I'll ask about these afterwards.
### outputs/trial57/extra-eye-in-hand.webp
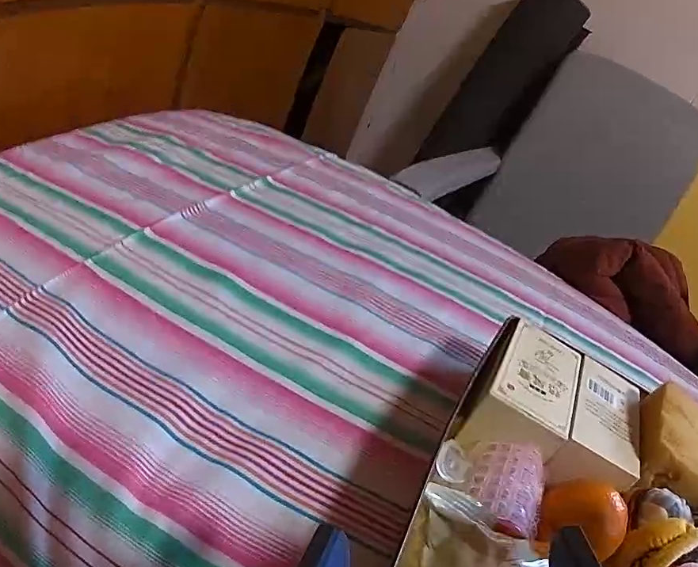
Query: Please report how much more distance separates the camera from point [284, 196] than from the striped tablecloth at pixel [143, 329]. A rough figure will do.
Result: approx. 8 inches
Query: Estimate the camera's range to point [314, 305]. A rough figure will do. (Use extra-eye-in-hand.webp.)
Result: approx. 13 inches
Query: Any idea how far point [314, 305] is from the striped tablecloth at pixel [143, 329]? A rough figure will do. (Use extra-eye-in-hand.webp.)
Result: approx. 5 inches
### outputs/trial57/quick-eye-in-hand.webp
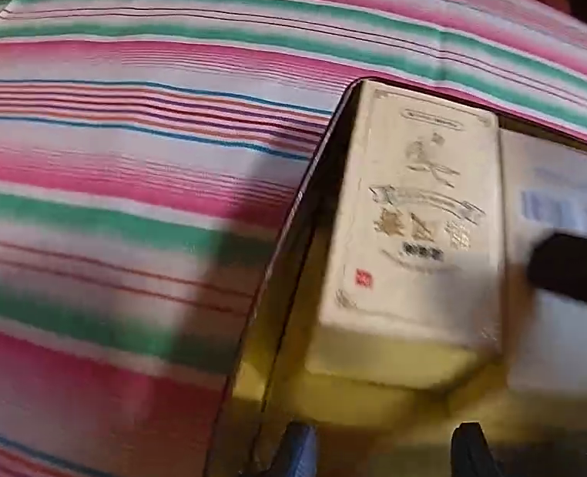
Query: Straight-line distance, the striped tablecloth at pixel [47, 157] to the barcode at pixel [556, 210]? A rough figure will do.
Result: approx. 9 inches
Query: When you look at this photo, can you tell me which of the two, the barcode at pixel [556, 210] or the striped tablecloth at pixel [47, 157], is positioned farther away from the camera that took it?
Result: the striped tablecloth
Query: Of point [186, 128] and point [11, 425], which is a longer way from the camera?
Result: point [186, 128]
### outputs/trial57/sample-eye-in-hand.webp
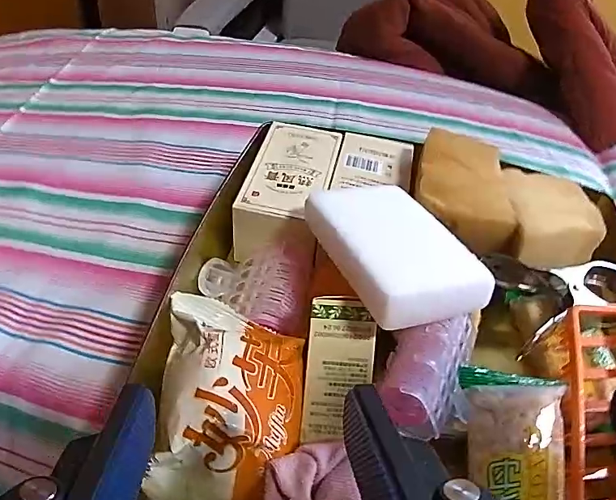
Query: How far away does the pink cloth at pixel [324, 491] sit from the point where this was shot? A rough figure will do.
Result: approx. 7 inches
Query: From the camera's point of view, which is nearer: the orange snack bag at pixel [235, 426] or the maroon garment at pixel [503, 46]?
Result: the orange snack bag
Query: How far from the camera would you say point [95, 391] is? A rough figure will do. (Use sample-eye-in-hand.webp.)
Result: approx. 10 inches
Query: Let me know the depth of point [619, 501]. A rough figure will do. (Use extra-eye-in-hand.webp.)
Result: approx. 8 inches
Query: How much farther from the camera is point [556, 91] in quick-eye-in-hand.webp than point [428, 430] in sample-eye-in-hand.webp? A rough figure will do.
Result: 2 inches
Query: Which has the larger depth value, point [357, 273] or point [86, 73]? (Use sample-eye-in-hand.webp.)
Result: point [86, 73]
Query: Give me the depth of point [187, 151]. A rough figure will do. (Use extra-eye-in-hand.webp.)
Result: approx. 20 inches
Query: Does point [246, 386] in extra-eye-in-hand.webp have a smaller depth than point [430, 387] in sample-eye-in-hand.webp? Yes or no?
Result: no
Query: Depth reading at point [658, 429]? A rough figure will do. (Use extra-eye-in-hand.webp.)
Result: approx. 9 inches
